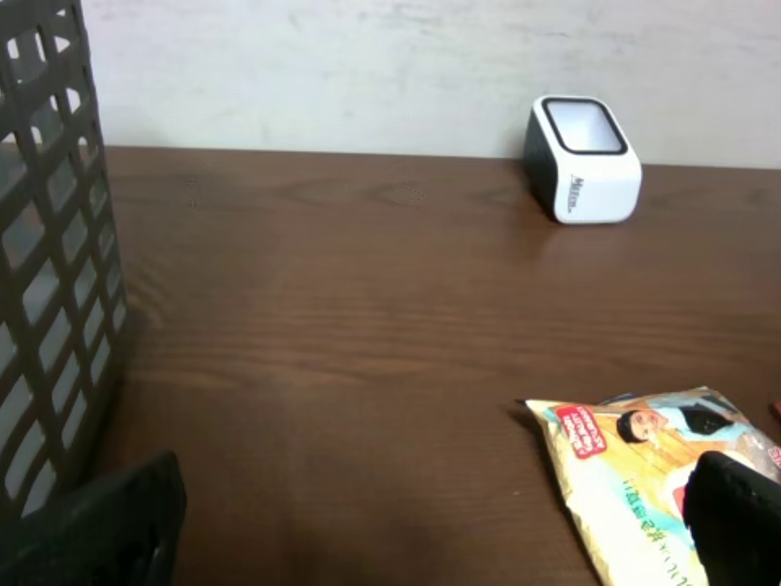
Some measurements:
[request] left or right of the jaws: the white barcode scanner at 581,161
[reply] Hmm, right.
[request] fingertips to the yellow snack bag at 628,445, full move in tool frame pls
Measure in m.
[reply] Move 0.10 meters right, 0.11 meters down and 0.13 meters forward.
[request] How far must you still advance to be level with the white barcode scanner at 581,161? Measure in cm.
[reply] 41 centimeters from the fingertips.
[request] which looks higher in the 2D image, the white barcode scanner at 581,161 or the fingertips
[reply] In the 2D image, the white barcode scanner at 581,161 appears higher than the fingertips.
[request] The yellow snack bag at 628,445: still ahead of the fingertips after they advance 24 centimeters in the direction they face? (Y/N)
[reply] N
